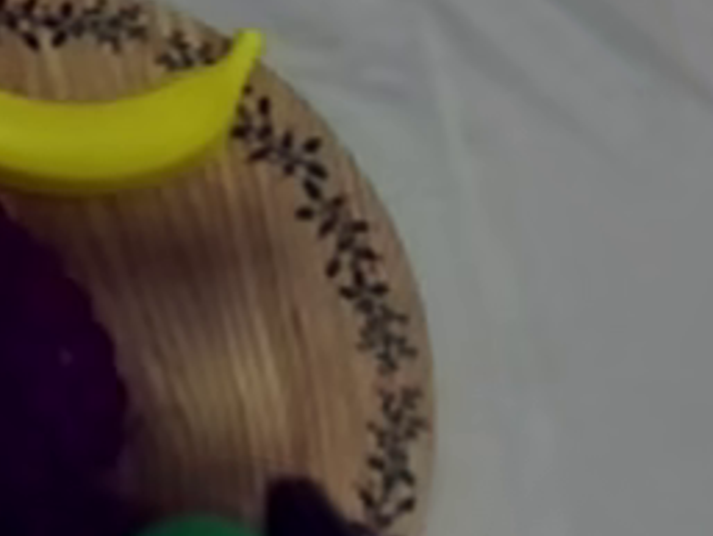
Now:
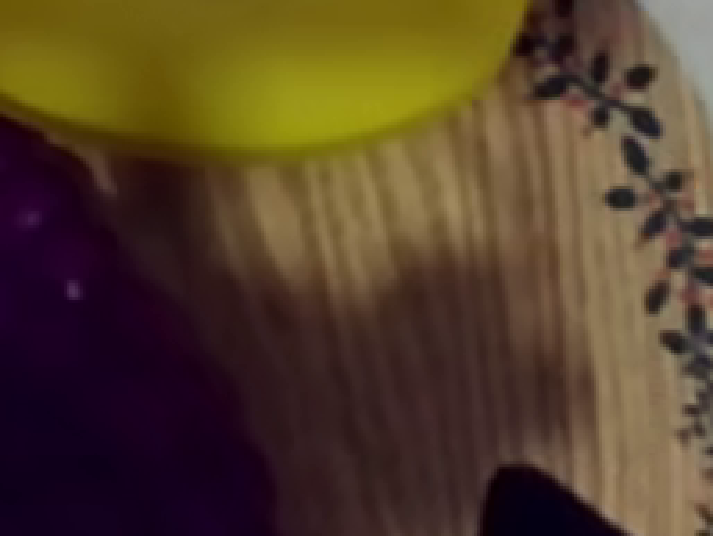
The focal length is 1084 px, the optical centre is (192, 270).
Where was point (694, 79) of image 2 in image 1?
[345, 144]
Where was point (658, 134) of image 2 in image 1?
[325, 176]
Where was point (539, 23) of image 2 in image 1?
[249, 119]
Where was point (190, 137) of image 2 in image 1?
[60, 173]
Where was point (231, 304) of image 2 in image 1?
[84, 278]
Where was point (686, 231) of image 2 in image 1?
[348, 230]
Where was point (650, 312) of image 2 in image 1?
[330, 276]
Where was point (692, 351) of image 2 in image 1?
[359, 297]
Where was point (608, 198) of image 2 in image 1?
[298, 214]
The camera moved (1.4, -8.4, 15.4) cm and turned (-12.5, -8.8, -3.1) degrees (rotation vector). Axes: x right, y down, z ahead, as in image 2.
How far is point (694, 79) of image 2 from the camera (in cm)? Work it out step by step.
Match in image 1: (345, 144)
Lens distortion: too large to triangulate
Estimated depth ≈ 21.8 cm
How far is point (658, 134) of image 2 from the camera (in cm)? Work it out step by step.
Match in image 1: (325, 176)
Lens distortion: too large to triangulate
Estimated depth ≈ 20.8 cm
